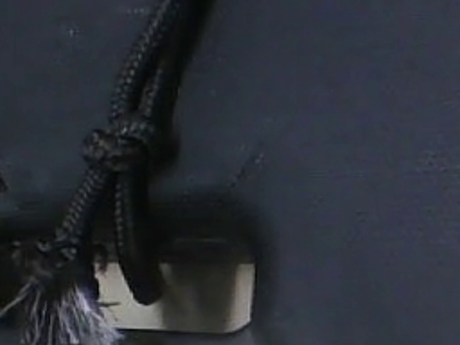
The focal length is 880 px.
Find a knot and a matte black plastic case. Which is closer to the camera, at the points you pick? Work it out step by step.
Knot: pixel (119, 146), depth ≈ 22.1 cm
Matte black plastic case: pixel (423, 114), depth ≈ 19.9 cm
Compare the depths: 19.9 < 22.1
Closer: matte black plastic case
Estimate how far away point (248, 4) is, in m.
0.232
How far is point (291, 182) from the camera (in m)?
0.211
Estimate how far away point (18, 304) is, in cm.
22.7
